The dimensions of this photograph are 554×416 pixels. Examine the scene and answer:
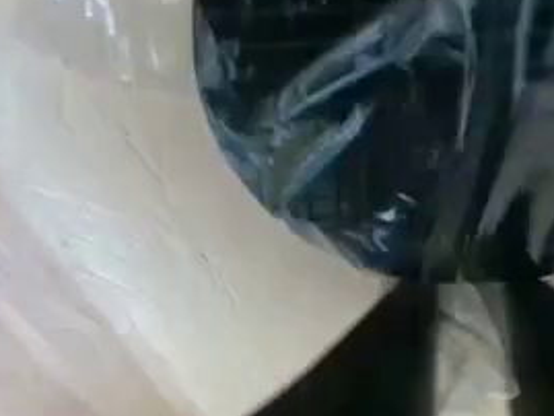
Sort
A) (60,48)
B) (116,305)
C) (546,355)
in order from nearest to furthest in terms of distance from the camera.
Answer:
(546,355)
(60,48)
(116,305)

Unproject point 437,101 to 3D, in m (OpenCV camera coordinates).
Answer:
(0.021, -0.014, 0.085)

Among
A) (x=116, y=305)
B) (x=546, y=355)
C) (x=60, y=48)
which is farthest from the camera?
(x=116, y=305)

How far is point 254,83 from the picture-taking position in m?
0.09

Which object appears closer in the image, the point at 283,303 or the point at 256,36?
the point at 256,36

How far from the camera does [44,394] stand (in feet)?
0.42

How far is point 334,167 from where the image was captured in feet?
0.30

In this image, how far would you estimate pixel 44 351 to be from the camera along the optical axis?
0.12m

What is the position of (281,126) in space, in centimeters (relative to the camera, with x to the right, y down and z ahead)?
(0.1, -1.1, 9.1)

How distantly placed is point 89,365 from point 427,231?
64 mm

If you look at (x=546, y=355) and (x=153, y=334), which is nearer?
(x=546, y=355)

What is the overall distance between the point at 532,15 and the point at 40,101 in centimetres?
6.7

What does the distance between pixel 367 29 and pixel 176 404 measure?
0.247 ft

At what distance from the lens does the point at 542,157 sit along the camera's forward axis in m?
0.09

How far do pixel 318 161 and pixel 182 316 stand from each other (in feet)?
0.12

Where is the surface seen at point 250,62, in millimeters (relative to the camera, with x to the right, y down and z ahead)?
(-3, -19, 87)

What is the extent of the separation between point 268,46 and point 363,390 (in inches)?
1.73

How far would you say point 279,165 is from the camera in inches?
3.67

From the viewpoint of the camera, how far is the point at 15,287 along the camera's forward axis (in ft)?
0.38

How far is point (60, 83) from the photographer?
97mm

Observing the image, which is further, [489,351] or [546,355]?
[489,351]

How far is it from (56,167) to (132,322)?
28 mm

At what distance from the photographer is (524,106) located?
82 millimetres
